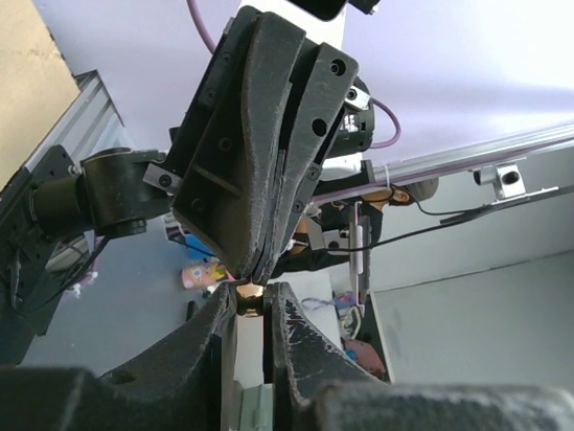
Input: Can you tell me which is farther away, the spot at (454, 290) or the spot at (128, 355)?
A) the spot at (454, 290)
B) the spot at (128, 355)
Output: A)
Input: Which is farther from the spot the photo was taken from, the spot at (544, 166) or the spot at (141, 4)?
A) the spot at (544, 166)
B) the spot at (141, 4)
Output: A)
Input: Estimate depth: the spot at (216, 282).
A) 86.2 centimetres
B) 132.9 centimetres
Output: A)
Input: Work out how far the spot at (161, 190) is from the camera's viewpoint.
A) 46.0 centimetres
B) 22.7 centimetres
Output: A)
